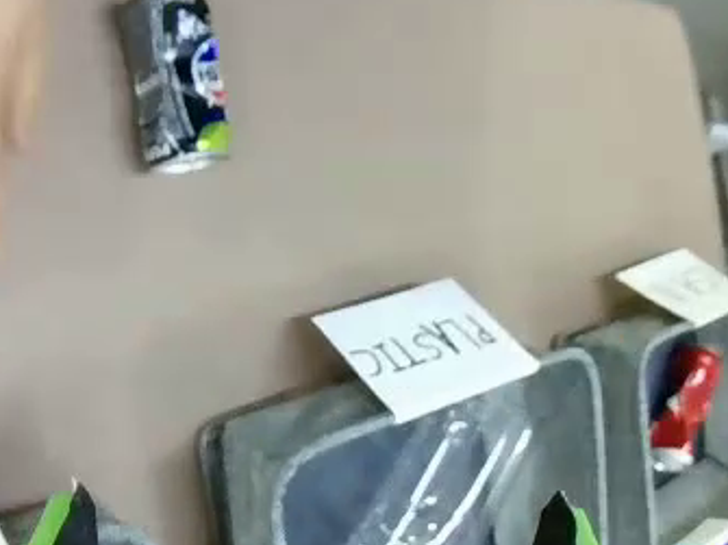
Q: How much distance separates the camera from the spot at pixel (92, 409)? Answer in a sentence.
A: The spot at pixel (92, 409) sits about 444 mm away.
Q: checking depth order, the spot at pixel (261, 87) or the spot at pixel (118, 352) nearer the camera? Answer in a sentence.
A: It looks like the spot at pixel (118, 352) is nearer.
Q: Could you check which is nearer to the camera, the spot at pixel (611, 324) or the spot at pixel (198, 103)? Answer in a sentence.
A: The spot at pixel (198, 103) is the nearer one.
Q: Is the can located at (172, 79) nearer than 200 mm to the camera or not? Reply YES or NO.
A: NO
